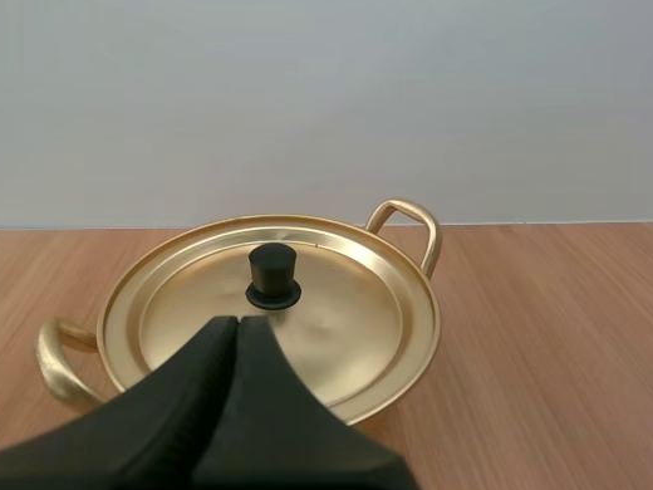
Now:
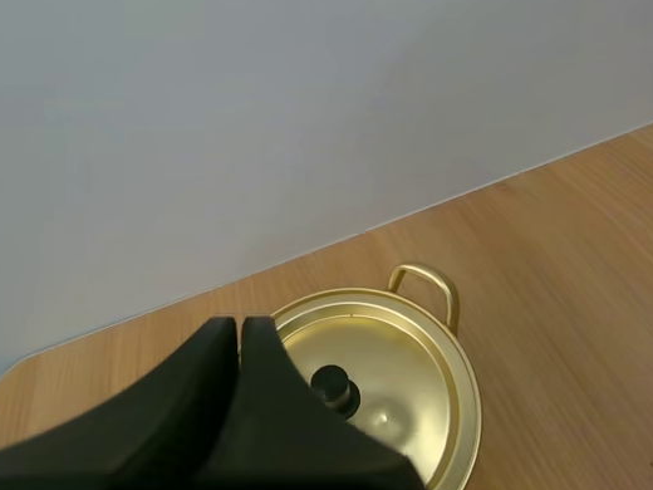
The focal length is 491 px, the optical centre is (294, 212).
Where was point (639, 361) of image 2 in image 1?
[623, 403]
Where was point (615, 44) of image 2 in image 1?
[651, 111]
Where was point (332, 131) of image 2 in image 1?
[357, 87]
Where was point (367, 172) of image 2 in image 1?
[375, 153]
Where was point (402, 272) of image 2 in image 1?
[388, 208]
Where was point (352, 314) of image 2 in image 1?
[317, 244]
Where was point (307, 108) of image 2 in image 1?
[341, 50]
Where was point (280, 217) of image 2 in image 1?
[273, 169]
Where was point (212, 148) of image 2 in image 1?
[237, 55]
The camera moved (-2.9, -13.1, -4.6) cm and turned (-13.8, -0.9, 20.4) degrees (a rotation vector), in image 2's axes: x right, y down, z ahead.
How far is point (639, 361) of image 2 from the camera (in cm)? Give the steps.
Match in image 1: (623, 403)
Lens distortion: small
Without the rotation = (623, 403) rotated by (13.8, 0.9, -20.4) degrees = (647, 158)
Disparity in y = 158 - 361 = -203 px
Pixels from centre = 158 - 212 = -54 px
Depth = (focal length · move down - pixels from centre · move ahead) / disparity = (491 · (-13.1) - (-54) · (-4.6)) / (-203) = (-6432.1 - 248.4) / (-203) = -6680.5 / (-203) = 32.9 cm
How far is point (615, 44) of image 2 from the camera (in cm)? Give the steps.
Match in image 1: (651, 111)
Lens distortion: small
Without the rotation = (651, 111) rotated by (13.8, 0.9, -20.4) degrees = (619, -163)
Disparity in y = -163 - 44 = -207 px
Pixels from centre = -163 - 212 = -375 px
Depth = (focal length · move down - pixels from centre · move ahead) / disparity = (491 · (-13.1) - (-375) · (-4.6)) / (-207) = (-6432.1 - 1725) / (-207) = -8157.1 / (-207) = 39.4 cm
